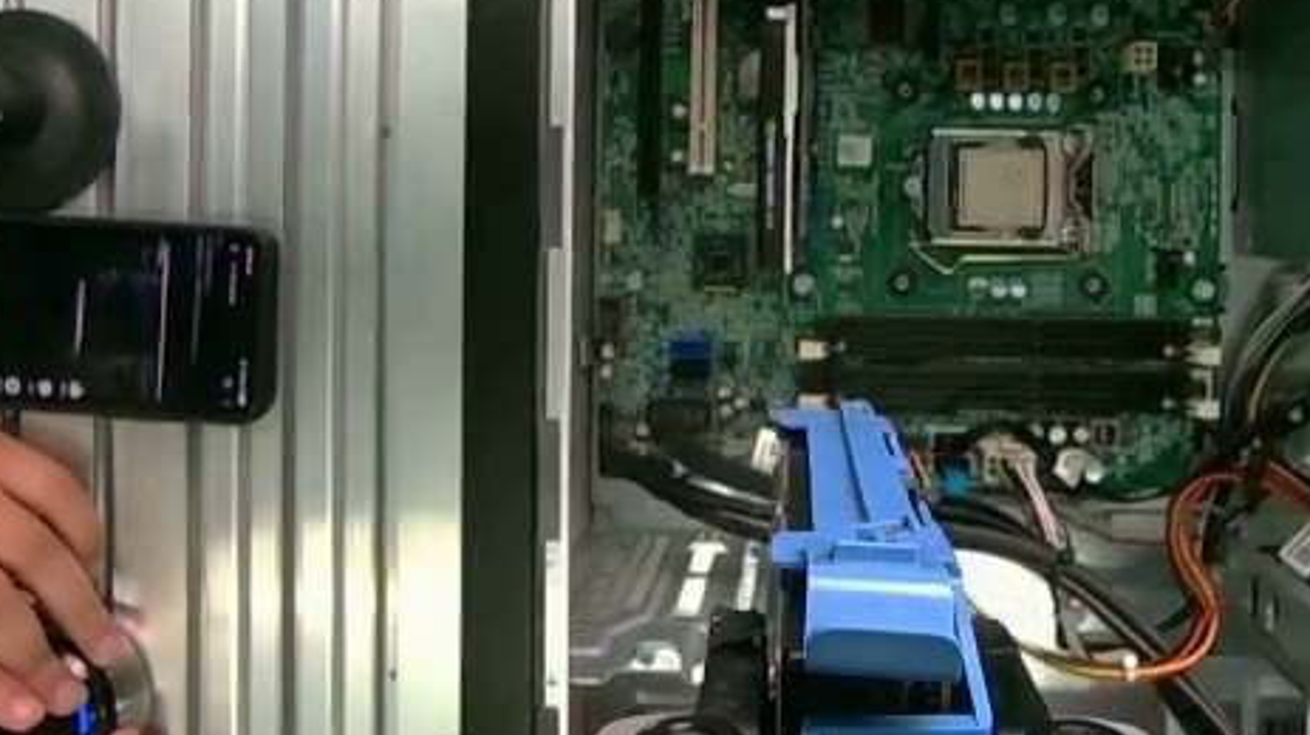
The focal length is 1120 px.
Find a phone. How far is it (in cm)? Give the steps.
Position in the image: (63, 312)
Edge pixels: (78, 411), (87, 219)
Span in pixels = √((87 - 78)² + (411 - 219)²) = 192 px
Physical span ≈ 7.8 cm
Depth = focal length · physical span / span in pixels = 1120 · 7.8 / 192 = 45.5 cm
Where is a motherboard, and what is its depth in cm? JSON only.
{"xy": [912, 142], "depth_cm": 43.8}
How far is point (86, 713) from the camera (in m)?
0.435
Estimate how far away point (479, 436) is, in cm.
28.3
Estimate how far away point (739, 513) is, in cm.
37.2
